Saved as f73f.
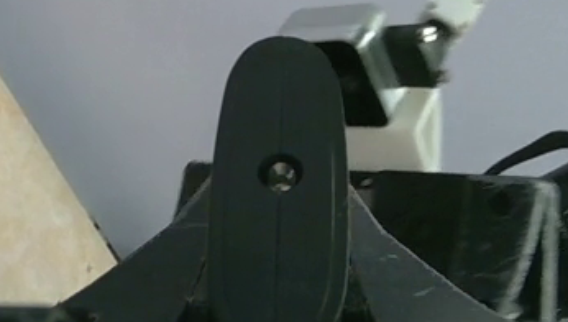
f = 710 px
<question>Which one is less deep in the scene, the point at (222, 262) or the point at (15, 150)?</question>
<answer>The point at (222, 262).</answer>
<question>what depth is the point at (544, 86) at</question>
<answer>80.9 cm.</answer>
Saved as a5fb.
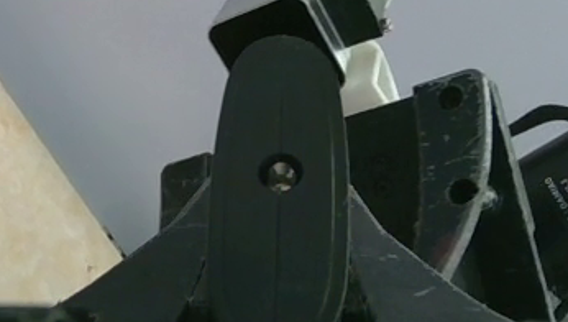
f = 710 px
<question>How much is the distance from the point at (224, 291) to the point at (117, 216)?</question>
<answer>86.8 cm.</answer>
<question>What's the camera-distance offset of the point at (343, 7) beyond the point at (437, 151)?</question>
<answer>4.8 cm.</answer>
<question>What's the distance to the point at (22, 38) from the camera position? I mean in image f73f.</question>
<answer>84.7 cm.</answer>
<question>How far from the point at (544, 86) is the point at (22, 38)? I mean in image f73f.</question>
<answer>62.0 cm.</answer>
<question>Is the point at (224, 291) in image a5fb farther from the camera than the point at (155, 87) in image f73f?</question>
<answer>No.</answer>
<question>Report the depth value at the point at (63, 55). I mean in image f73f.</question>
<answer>84.9 cm.</answer>
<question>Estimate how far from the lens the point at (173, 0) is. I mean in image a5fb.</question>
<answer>81.8 cm.</answer>
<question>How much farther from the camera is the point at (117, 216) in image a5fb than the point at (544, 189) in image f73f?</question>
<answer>70.3 cm.</answer>
